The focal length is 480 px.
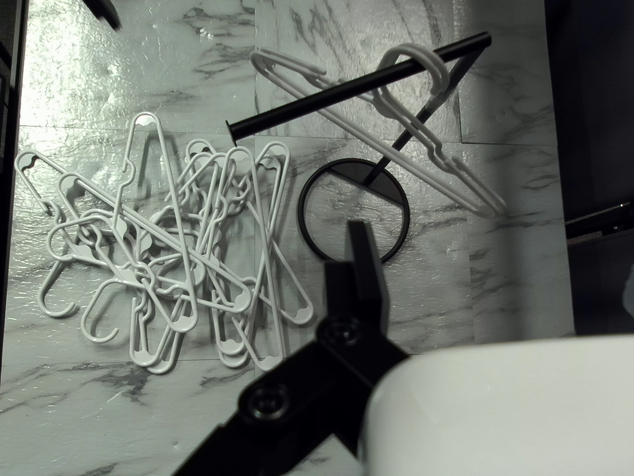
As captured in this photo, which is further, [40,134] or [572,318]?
[572,318]

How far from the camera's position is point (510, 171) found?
737mm

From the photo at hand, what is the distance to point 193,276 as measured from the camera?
2.062ft

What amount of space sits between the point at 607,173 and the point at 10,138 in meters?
0.90

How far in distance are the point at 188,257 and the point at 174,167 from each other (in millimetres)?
128

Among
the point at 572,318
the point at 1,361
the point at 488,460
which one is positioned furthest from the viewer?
the point at 572,318

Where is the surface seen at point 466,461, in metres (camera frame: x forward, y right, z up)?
(0.063, 0.019, -0.029)

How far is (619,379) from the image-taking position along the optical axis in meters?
0.07

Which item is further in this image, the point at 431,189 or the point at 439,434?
the point at 431,189

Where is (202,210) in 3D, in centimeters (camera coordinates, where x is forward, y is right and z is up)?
(63.8, -15.3, 3.6)

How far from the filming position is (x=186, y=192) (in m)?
0.64

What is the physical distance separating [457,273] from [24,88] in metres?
0.64

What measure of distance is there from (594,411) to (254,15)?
29.15 inches

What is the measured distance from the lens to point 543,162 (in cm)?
74.9

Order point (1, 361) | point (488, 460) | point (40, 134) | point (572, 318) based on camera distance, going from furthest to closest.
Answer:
point (572, 318)
point (40, 134)
point (1, 361)
point (488, 460)

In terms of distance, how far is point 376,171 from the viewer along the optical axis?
2.256 feet

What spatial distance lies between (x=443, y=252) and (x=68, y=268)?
0.51 metres

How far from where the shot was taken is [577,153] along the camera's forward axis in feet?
2.87

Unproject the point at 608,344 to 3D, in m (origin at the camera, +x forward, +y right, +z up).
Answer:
(0.079, 0.047, -0.017)

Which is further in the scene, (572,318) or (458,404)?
(572,318)

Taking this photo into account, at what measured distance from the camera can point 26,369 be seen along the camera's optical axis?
1.891ft

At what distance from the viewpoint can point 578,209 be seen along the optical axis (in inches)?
34.53

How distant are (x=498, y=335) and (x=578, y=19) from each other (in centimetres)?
58.3
